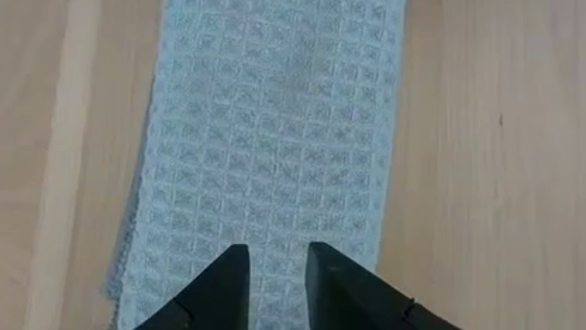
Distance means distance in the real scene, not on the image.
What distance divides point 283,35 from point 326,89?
0.078ft

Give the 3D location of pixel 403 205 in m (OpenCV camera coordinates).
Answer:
(0.036, 0.014, 0.158)

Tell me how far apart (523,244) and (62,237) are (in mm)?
156

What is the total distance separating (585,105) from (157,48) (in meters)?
0.149

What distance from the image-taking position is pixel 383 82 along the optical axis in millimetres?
162

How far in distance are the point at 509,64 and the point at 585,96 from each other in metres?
0.027

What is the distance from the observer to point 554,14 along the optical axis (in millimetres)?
171

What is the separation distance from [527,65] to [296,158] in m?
0.085

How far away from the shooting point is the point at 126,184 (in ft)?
0.511

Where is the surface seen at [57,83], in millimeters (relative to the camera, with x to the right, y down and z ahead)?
(-87, -30, 161)

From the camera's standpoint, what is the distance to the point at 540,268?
156 mm

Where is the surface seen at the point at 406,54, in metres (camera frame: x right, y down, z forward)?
(0.039, -0.038, 0.167)

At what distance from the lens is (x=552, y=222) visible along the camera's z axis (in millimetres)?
159

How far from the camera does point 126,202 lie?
15.5 cm

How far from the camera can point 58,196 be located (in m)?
0.154

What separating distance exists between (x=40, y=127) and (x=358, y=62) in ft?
0.383

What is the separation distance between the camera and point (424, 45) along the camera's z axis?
0.167 m

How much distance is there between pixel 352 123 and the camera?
160 millimetres
